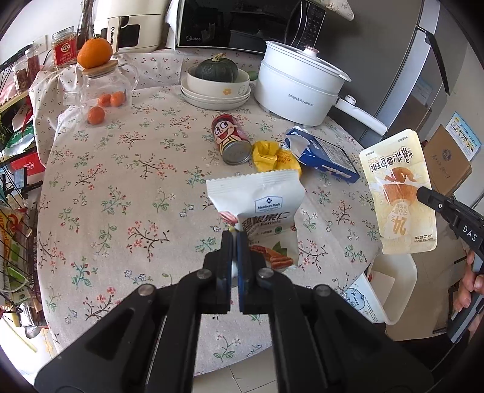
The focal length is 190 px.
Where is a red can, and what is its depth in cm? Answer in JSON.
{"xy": [232, 142], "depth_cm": 27.2}
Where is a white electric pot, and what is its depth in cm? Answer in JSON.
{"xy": [298, 86], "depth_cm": 35.4}
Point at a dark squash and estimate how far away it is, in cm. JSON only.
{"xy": [219, 68], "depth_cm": 34.5}
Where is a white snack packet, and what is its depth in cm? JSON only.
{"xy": [261, 203], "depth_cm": 12.3}
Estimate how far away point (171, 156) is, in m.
0.293
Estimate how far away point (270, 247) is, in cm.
14.7
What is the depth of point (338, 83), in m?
0.337
